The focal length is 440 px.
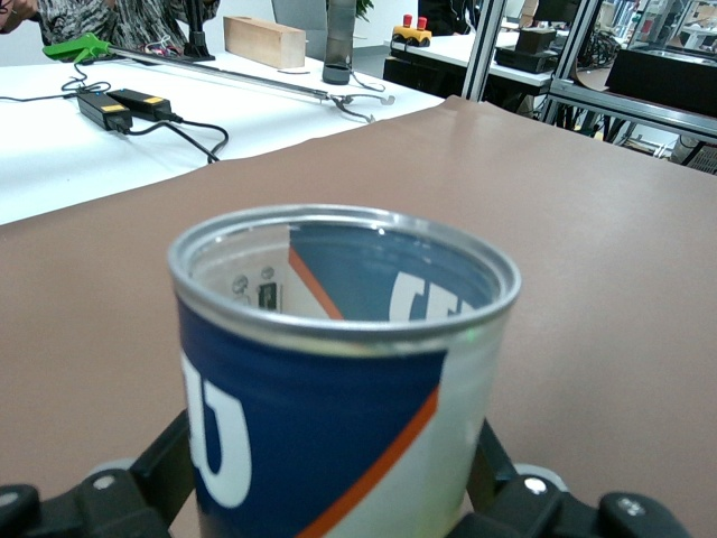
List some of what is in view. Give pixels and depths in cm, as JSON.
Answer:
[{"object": "can", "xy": [337, 380], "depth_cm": 9.1}, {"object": "white table", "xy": [66, 158], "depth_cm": 60.5}]

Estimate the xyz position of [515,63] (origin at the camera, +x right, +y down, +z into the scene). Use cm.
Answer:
(57.9, -79.2, 162.3)

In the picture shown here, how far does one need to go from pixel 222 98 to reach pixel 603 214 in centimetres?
74.9

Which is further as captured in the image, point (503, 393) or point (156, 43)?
point (156, 43)

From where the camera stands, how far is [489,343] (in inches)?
5.10

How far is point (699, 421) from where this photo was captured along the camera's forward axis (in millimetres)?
342

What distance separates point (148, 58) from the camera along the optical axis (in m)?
1.043

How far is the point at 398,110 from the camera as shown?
95.6 centimetres

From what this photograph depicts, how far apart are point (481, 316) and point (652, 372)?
0.362m

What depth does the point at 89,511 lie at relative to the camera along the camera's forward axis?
94 mm

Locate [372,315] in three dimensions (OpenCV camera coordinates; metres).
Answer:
(0.004, 0.015, 0.158)

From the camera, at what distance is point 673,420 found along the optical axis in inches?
13.39

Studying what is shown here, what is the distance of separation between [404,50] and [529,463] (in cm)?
185.6

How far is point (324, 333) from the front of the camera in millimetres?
88

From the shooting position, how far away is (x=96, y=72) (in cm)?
95.4

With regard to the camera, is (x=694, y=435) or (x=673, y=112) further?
(x=673, y=112)

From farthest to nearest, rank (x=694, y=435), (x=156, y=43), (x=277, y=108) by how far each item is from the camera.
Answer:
(x=156, y=43) > (x=277, y=108) > (x=694, y=435)

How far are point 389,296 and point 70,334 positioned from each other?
0.305 metres
